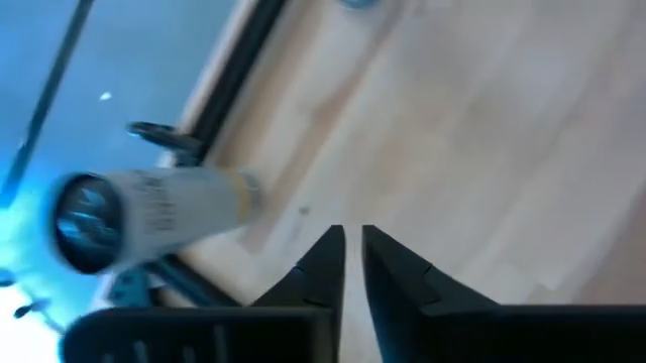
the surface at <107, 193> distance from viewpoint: 0.18 m
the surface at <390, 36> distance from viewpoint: 0.27 m
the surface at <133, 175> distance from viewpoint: 0.20 m
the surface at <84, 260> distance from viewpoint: 0.18 m
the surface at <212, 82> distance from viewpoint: 0.30 m
